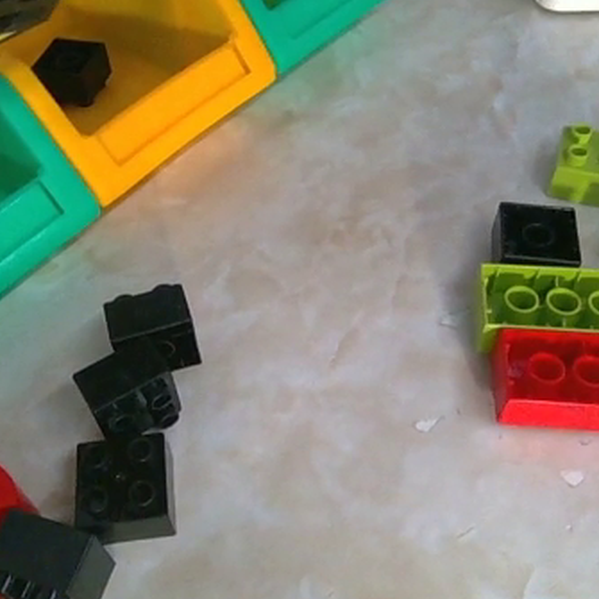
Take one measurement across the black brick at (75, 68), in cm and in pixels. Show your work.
Physical size ≈ 3.9 cm
Endpoints: (50, 43), (99, 91)
Size in pixels = √((99 − 50)² + (91 − 43)²) = 69 px
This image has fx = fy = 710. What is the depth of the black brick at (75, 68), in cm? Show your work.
Distance from the camera = focal length × physical size / size in pixels = 710 × 3.9 / 69 = 40.1 cm
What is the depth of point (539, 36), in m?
0.418
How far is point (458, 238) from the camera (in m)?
0.326
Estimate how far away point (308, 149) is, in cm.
37.0
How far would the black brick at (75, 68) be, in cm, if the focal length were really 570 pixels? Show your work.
Distance from the camera = focal length × physical size / size in pixels = 570 × 3.9 / 69 = 32.2 cm
